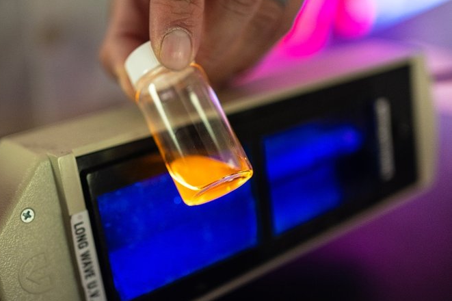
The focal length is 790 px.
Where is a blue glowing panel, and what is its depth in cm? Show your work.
Position in the image: (171, 233)
Edges: (107, 244), (256, 218)
Apparent size = sqrt((256 - 107)^2 + (244 - 218)^2) = 151 px
Real size: about 5.4 cm
Depth = focal length * real size / apparent size = 790 * 5.4 / 151 = 28.3 cm
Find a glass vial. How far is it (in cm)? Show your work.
Position in the image: (188, 128)
Edges: (140, 46), (226, 192)
Apparent size = sqrt((226 - 140)^2 + (192 - 46)^2) = 169 px
Real size: about 5.8 cm
Depth = focal length * real size / apparent size = 790 * 5.8 / 169 = 27.1 cm
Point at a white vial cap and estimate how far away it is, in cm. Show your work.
Position in the image: (141, 61)
Edges: (129, 79), (151, 45)
Apparent size = sqrt((151 - 129)^2 + (79 - 45)^2) = 40 px
Real size: about 1.4 cm
Depth = focal length * real size / apparent size = 790 * 1.4 / 40 = 27.6 cm
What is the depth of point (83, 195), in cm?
26.0
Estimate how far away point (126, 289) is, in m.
0.276
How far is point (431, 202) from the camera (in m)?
0.369
